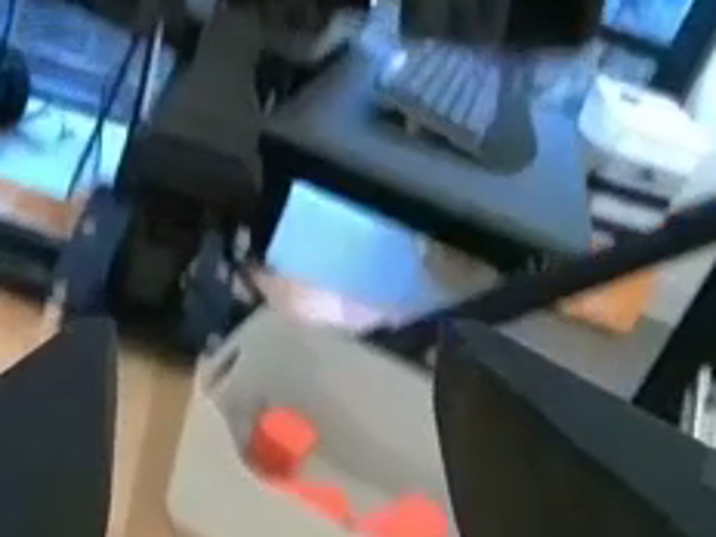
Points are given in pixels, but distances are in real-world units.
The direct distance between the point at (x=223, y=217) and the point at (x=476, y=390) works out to 22.0 in.
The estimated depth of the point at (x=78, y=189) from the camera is 32.9 in.
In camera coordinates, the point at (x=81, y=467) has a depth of 3.4 in.
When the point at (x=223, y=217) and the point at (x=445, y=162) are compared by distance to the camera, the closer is the point at (x=223, y=217).
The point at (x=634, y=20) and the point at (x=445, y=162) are 102.1 in apart.
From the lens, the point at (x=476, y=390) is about 3.7 in away.
